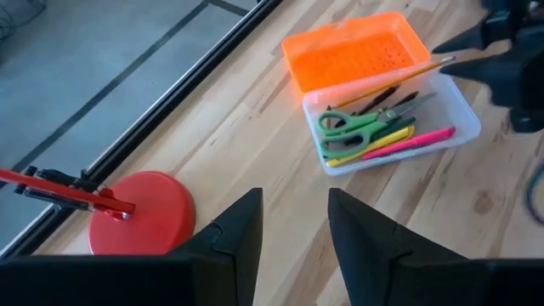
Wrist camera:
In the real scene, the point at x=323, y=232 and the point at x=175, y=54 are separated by 72.6 inches, point to point.
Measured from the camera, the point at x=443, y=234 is 13.3 inches away.
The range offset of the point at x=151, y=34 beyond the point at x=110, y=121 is 12.6 inches.
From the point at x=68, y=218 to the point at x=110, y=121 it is 57.5 inches.
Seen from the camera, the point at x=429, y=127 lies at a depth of 15.8 inches.
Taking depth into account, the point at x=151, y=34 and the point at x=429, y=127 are 83.6 inches apart.
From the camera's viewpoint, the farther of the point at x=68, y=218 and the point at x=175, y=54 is the point at x=175, y=54.
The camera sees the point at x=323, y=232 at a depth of 14.2 inches.
